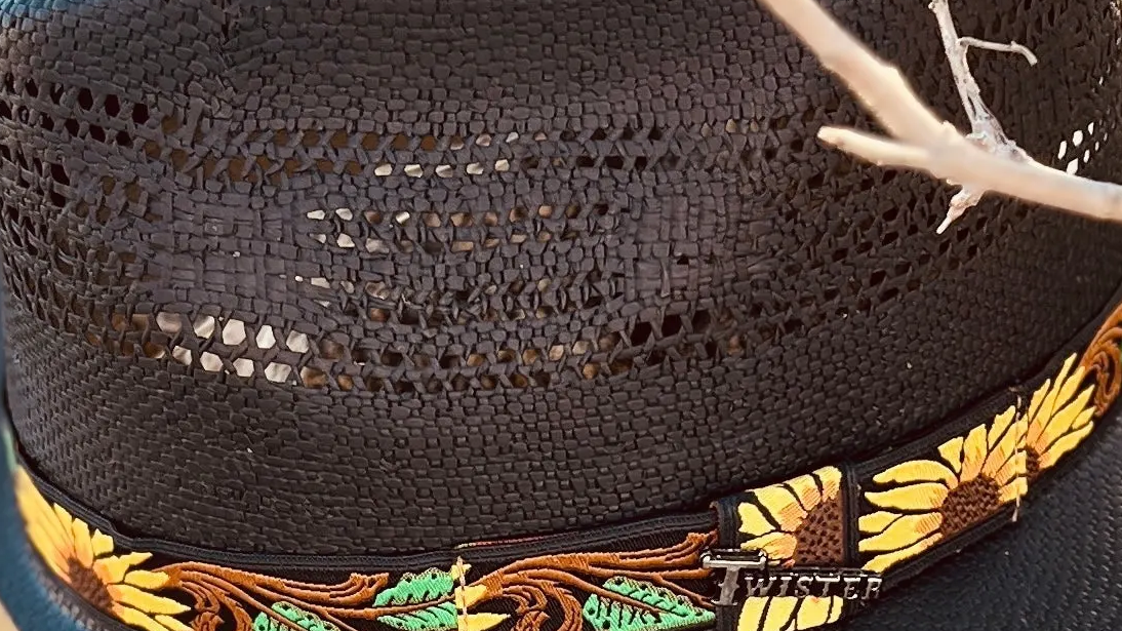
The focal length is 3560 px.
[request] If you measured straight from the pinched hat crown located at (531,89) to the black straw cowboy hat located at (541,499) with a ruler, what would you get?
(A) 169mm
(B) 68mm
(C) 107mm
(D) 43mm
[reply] (B)
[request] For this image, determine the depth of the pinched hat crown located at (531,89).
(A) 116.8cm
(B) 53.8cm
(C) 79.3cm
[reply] (B)
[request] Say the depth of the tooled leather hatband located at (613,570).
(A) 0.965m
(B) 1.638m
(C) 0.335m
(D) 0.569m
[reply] (D)
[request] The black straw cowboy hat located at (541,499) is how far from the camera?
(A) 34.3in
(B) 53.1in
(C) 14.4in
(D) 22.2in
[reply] (D)
